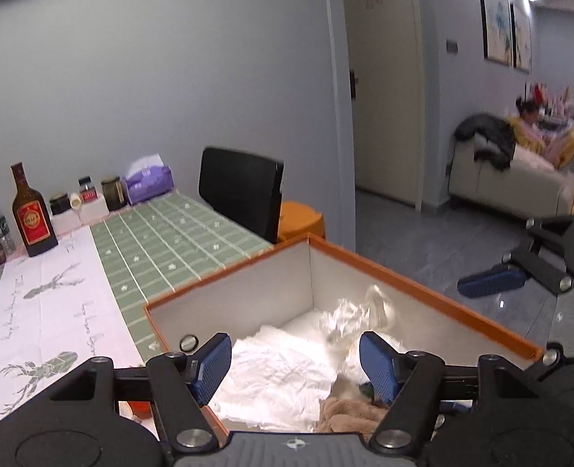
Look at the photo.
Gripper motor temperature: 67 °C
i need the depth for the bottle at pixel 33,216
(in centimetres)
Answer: 68.3 centimeters
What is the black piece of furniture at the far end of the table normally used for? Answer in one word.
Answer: Sitting
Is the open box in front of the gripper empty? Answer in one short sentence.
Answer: No, the box has things in it.
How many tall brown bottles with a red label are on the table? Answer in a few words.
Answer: Just one bottle.
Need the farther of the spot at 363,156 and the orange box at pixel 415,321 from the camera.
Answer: The spot at 363,156
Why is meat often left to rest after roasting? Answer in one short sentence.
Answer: Resting helps the meat keep its juices when it is cut.
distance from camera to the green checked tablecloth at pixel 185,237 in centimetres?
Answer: 69.1 centimeters
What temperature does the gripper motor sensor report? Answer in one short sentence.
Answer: The gripper motor temperature is 67 °C.
